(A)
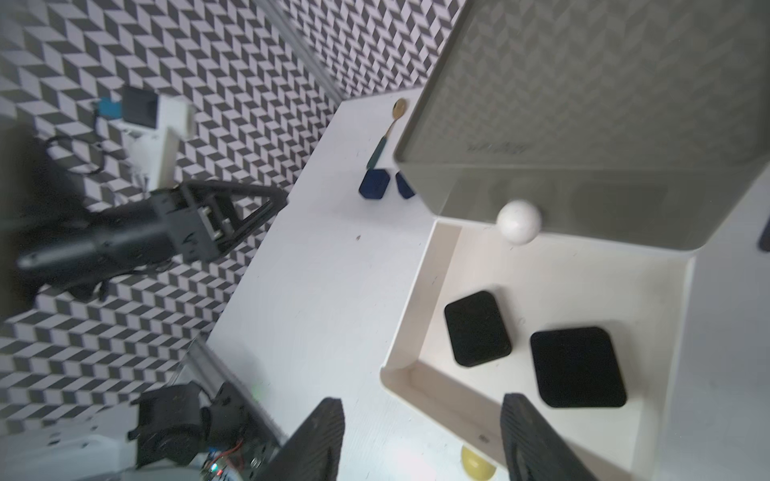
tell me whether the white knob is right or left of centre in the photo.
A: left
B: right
B
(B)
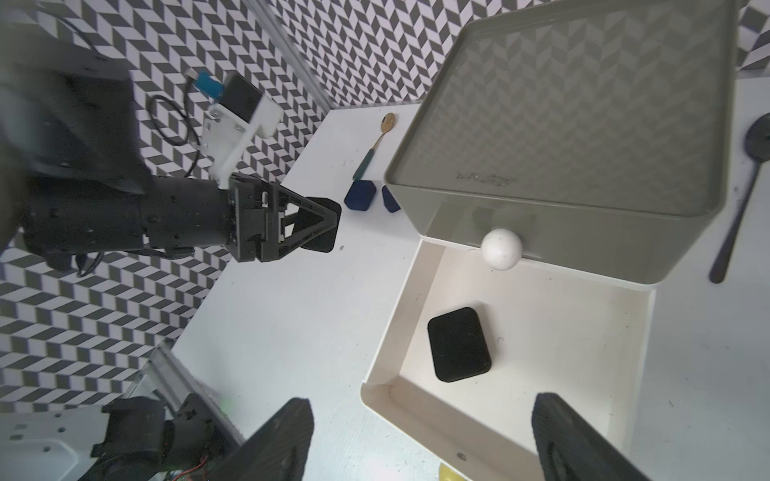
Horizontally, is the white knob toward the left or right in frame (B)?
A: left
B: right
B
